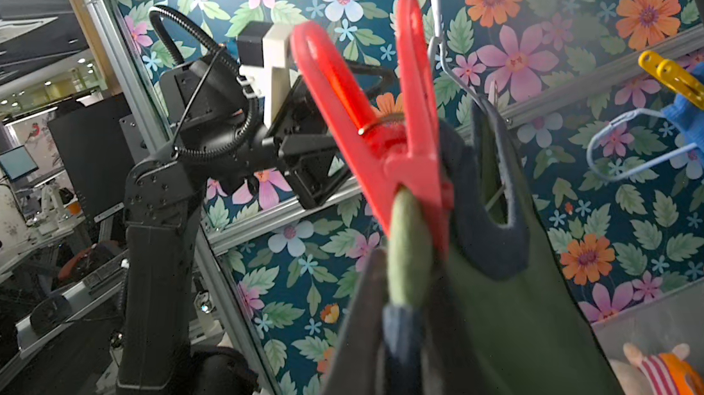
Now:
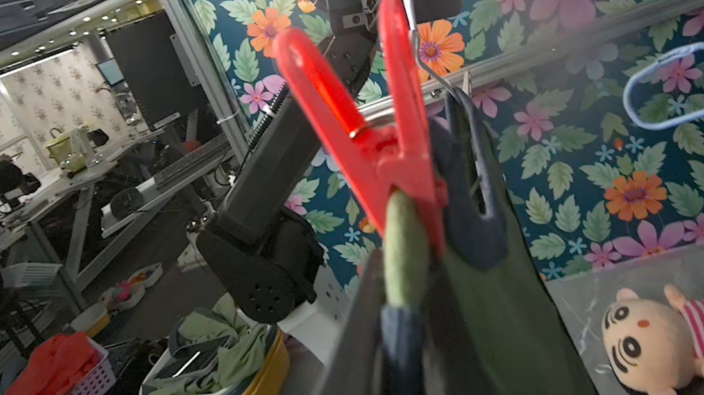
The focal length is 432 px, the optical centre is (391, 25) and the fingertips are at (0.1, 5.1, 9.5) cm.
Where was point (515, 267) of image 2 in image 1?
[539, 280]
